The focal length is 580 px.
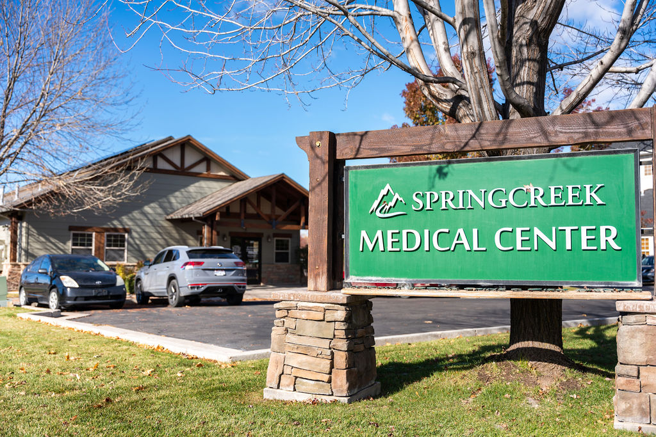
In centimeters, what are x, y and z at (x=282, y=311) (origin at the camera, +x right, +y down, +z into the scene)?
(-46, 96, 596)

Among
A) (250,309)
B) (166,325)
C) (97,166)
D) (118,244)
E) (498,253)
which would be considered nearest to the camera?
(498,253)

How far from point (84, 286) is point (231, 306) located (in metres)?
3.88

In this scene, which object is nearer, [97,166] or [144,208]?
[97,166]

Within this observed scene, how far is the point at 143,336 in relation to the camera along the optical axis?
31.3 feet

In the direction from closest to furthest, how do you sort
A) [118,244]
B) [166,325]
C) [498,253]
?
[498,253] < [166,325] < [118,244]

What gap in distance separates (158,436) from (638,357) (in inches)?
155

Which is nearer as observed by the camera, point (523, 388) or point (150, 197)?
point (523, 388)

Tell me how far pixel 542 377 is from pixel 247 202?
21.4 meters

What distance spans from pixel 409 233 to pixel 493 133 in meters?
1.25

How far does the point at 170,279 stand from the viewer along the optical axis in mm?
16609

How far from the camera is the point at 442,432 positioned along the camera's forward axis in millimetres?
4809

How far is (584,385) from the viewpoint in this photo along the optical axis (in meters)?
6.05

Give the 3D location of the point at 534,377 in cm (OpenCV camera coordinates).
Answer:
(220, 170, 620)

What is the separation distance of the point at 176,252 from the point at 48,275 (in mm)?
3381

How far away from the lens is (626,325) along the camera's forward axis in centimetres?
480

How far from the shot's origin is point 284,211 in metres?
28.6

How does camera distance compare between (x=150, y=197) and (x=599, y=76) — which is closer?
(x=599, y=76)

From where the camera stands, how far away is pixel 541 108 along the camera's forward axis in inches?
267

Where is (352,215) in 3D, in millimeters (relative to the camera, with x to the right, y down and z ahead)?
(255, -26, 6016)

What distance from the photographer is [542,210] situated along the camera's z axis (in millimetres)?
5297

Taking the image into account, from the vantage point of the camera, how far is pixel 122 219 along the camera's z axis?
25.2m

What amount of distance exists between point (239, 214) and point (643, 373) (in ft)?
75.0
